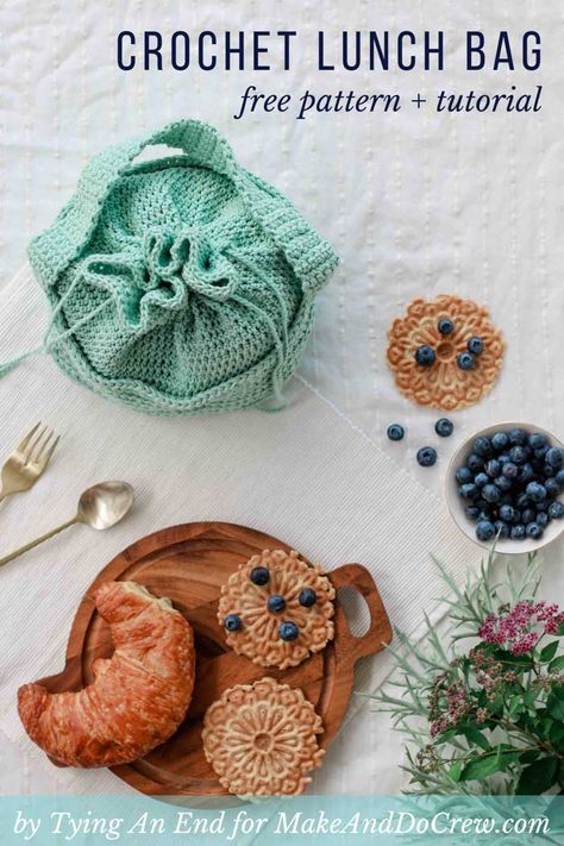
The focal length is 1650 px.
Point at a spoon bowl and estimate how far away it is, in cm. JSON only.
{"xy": [105, 505], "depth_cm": 124.5}
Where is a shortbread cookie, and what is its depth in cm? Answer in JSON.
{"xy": [262, 739], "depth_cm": 122.2}
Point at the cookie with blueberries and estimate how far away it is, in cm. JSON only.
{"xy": [277, 609], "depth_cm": 122.1}
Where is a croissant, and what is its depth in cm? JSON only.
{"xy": [120, 687], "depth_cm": 119.2}
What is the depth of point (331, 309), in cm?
125.7
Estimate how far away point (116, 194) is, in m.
1.165
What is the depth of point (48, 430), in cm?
125.3
